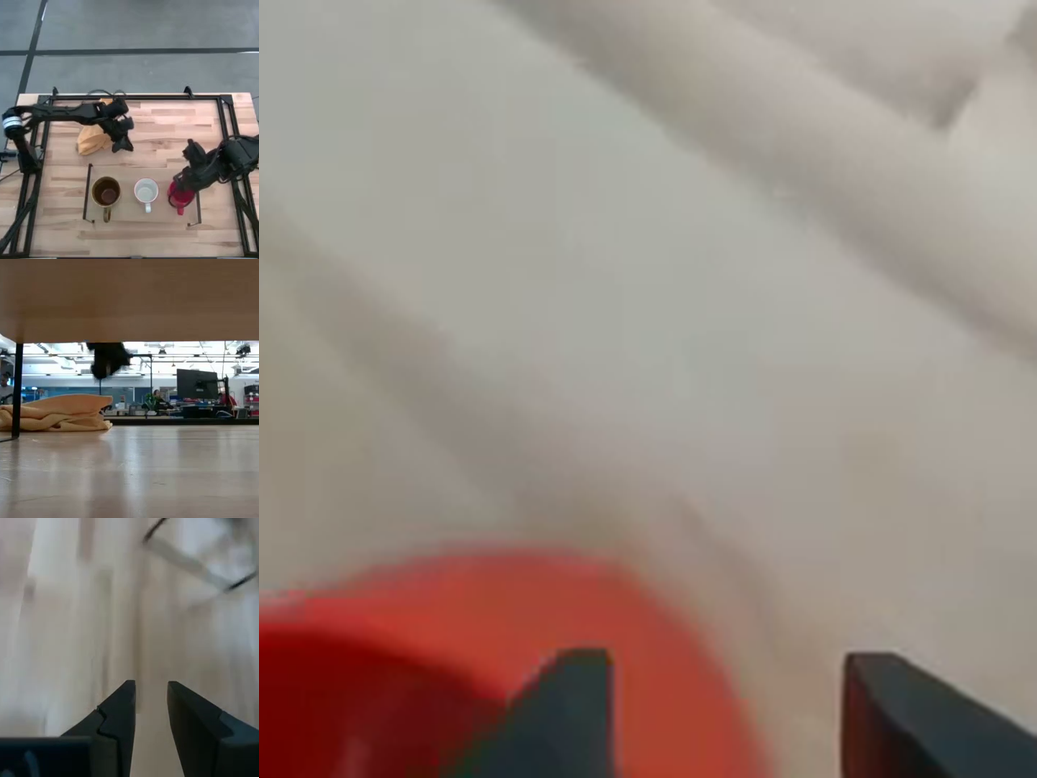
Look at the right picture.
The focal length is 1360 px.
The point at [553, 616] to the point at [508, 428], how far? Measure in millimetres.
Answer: 48mm
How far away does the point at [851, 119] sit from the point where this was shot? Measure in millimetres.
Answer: 356mm
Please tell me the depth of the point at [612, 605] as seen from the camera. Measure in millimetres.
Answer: 201mm
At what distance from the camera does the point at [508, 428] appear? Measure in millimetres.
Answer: 221mm
